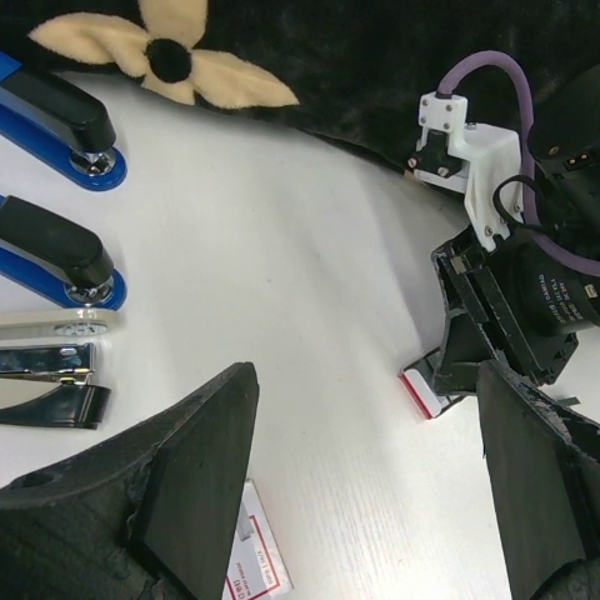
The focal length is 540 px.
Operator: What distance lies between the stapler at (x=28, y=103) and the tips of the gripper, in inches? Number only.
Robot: 11.9
